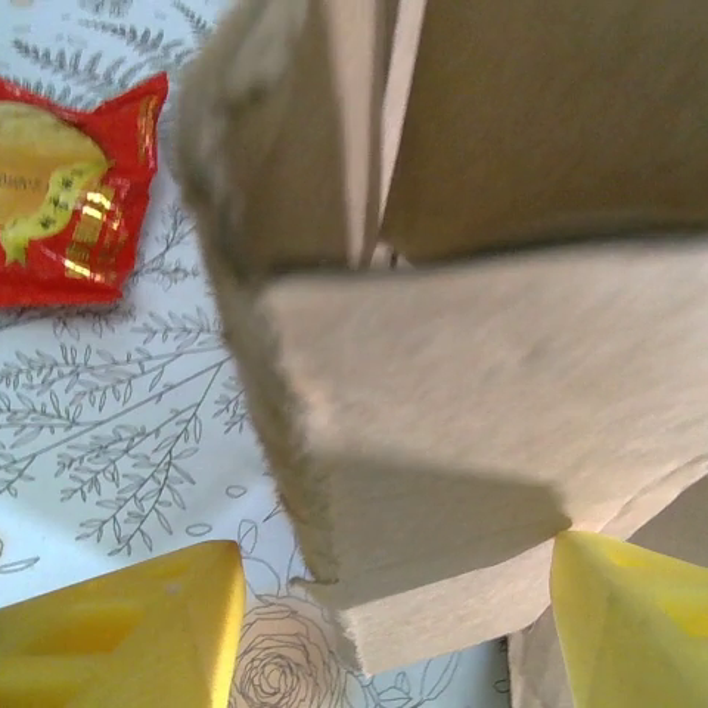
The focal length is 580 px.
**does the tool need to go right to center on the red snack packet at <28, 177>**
no

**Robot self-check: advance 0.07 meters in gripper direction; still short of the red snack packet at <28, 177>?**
yes

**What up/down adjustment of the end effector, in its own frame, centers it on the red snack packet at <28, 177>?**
up by 0.043 meters

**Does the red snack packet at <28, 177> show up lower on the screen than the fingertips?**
no

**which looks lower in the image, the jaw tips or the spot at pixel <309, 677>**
the spot at pixel <309, 677>

